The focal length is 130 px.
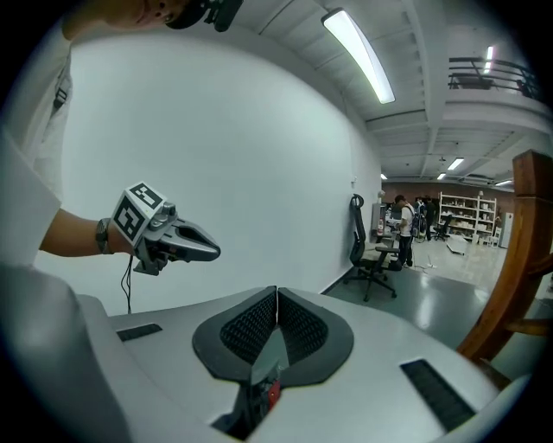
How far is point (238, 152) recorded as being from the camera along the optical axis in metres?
0.60

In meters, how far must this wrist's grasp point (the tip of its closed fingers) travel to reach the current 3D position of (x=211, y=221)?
0.56

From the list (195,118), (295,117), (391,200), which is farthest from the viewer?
(391,200)

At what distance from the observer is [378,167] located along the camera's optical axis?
7.443 ft

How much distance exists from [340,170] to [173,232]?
56.06 inches

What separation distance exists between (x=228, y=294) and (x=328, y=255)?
3.277 ft

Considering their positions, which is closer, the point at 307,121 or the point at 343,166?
the point at 307,121

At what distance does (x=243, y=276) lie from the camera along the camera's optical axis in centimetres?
70.6

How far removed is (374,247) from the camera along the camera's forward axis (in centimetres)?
132.4

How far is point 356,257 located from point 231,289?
1.28 metres

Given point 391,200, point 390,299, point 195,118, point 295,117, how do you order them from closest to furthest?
point 195,118 → point 295,117 → point 390,299 → point 391,200

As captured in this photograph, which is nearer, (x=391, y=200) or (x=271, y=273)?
(x=271, y=273)

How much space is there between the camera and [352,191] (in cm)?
146.3

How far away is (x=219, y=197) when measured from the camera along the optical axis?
0.58 meters

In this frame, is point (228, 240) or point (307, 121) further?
point (307, 121)

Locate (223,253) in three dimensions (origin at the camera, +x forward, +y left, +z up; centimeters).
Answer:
(62.0, 27.8, -15.8)

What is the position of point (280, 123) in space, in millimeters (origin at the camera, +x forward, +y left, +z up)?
(724, -13, 643)

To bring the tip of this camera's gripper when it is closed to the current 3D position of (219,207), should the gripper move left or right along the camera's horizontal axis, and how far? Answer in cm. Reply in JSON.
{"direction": "left", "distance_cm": 27.0}

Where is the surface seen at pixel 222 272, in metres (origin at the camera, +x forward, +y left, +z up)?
(0.627, 0.292, -0.258)

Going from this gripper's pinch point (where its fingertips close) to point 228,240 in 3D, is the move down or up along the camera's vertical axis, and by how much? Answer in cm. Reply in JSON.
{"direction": "down", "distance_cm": 3.9}

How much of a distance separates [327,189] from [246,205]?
0.78 m

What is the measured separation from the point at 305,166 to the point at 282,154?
22.2cm

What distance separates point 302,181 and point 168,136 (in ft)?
2.69

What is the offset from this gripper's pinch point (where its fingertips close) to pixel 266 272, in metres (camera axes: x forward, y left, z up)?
(0.697, 0.069, -0.264)

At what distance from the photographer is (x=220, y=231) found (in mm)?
601

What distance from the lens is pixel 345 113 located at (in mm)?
1242

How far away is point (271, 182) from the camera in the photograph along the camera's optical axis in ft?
2.44
